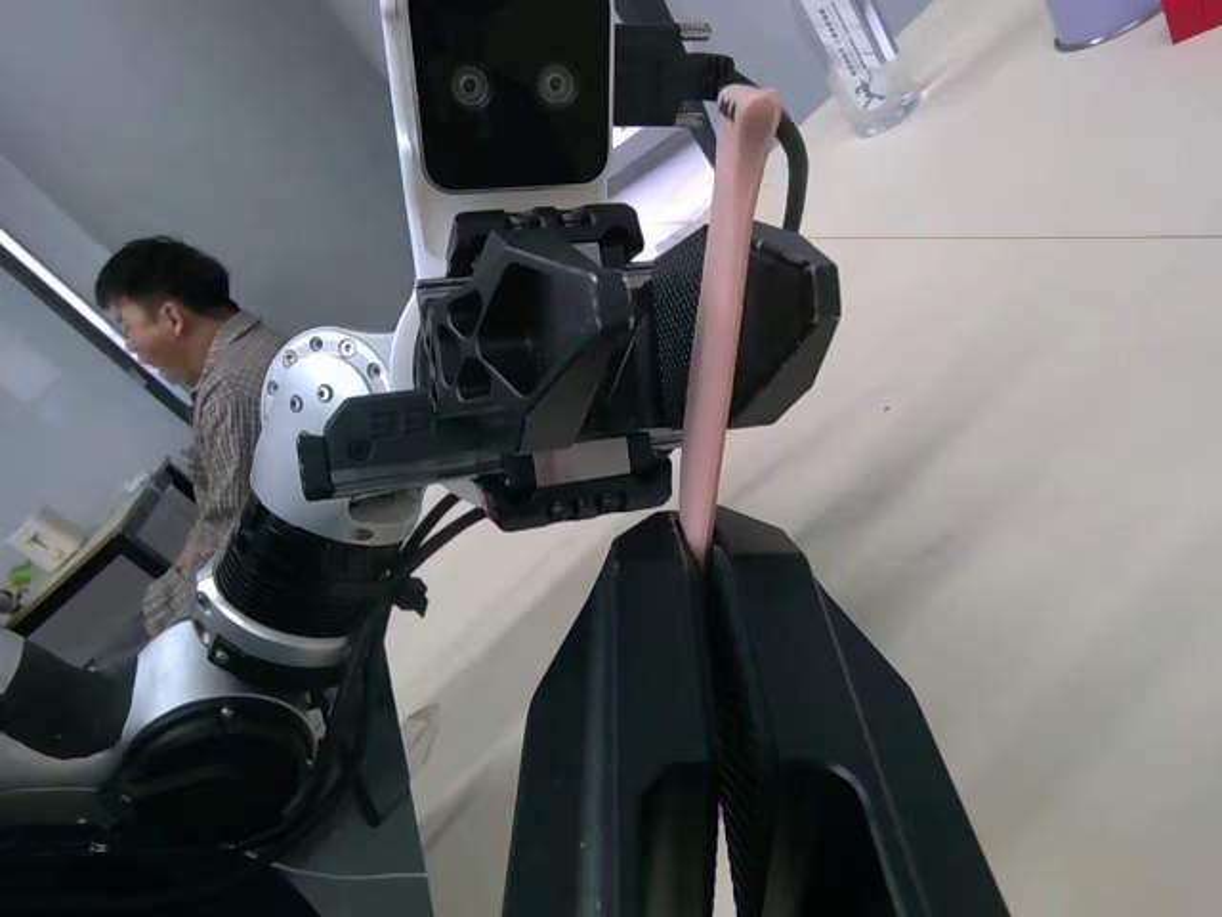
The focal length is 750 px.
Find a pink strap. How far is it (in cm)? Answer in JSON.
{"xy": [753, 109], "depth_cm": 6.9}
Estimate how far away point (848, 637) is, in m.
0.07
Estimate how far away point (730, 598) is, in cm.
7.3
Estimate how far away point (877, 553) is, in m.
0.27
